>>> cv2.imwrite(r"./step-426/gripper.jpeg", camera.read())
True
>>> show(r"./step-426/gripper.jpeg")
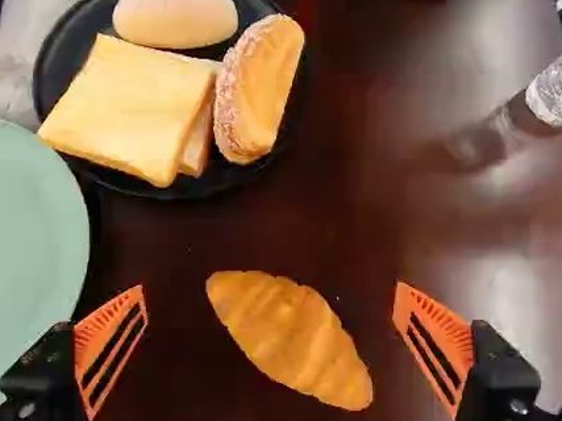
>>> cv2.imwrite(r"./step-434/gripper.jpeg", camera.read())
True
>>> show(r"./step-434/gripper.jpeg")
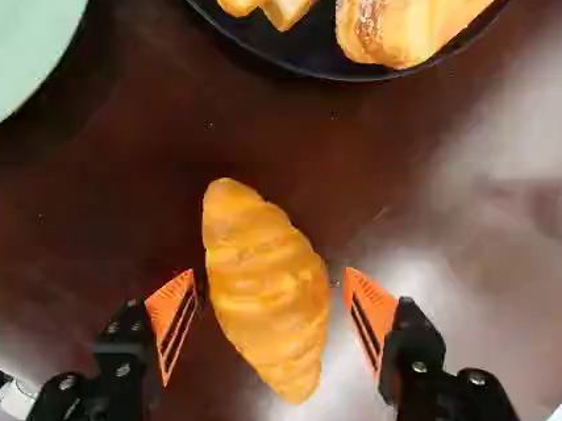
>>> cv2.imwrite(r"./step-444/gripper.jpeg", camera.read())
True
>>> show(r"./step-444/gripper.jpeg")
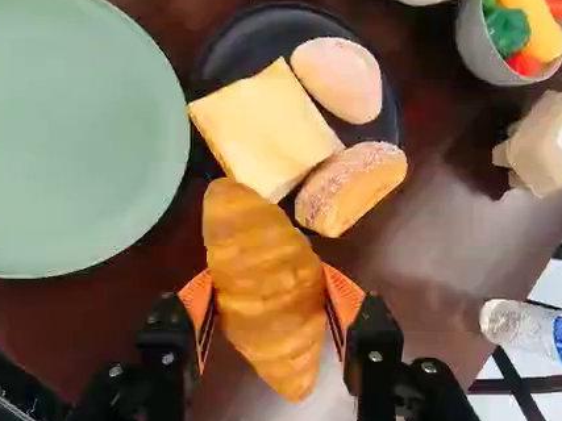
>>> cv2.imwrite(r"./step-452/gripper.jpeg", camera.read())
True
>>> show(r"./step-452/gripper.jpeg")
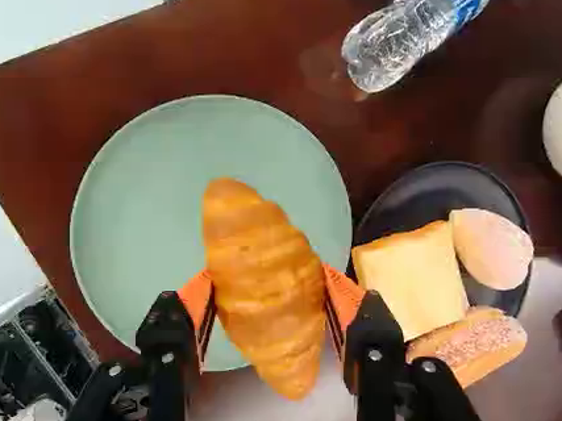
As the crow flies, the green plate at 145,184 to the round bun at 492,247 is 0.357 m.
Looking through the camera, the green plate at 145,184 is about 0.278 m away.
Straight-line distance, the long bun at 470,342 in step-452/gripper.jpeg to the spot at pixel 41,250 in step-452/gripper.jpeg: 0.425 m.
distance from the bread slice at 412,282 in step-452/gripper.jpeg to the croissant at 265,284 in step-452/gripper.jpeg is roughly 0.225 m
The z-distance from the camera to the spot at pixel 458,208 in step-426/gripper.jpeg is 0.298 m.
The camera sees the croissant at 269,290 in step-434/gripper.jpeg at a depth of 0.159 m.
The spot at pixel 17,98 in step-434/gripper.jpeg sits 0.146 m from the camera.
